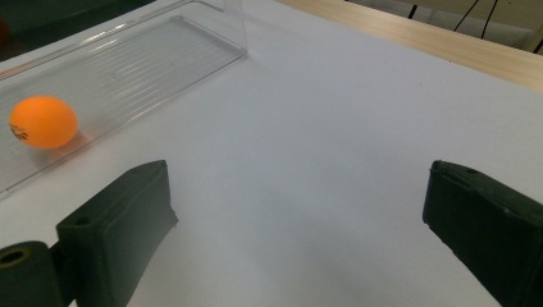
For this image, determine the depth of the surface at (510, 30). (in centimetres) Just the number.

112.8

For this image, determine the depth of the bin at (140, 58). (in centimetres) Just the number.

31.1

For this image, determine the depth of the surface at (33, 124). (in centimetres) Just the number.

19.5

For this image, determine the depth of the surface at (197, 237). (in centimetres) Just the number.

17.0

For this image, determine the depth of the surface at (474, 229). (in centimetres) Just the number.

7.2

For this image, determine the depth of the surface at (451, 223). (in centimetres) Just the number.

7.9

